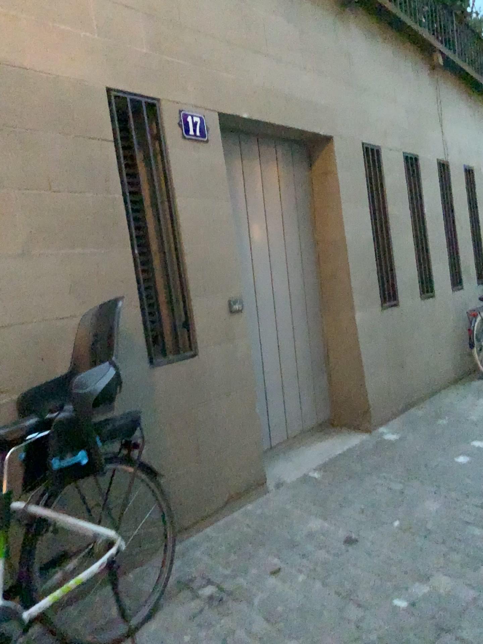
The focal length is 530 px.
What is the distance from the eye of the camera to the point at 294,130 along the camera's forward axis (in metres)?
3.94

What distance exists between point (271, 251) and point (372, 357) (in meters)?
1.28

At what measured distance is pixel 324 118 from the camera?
13.7 feet

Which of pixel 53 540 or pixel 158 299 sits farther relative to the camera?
pixel 158 299

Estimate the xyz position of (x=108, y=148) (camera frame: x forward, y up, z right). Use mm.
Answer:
(2631, 820, -651)

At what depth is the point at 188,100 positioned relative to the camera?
3086 millimetres

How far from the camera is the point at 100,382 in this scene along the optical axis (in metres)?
2.03

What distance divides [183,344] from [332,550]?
1.30 m

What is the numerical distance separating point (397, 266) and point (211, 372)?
2584 millimetres

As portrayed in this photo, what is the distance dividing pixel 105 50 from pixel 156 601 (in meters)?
2.59

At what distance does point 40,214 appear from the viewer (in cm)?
235

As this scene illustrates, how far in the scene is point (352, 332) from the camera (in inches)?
168

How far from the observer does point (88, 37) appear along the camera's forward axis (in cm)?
260

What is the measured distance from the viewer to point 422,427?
4320 mm

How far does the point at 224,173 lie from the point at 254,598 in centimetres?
235

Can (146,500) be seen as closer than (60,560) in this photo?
No

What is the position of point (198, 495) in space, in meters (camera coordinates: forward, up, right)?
(2.93, -0.99, -0.23)

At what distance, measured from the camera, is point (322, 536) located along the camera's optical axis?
2.73 meters

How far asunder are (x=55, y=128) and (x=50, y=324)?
90cm

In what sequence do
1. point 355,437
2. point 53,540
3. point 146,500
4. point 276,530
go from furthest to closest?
point 355,437 → point 276,530 → point 146,500 → point 53,540

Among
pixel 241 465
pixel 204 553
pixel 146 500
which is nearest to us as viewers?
pixel 146 500

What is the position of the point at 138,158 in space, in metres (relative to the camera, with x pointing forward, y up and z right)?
(2.90, 0.85, -0.55)
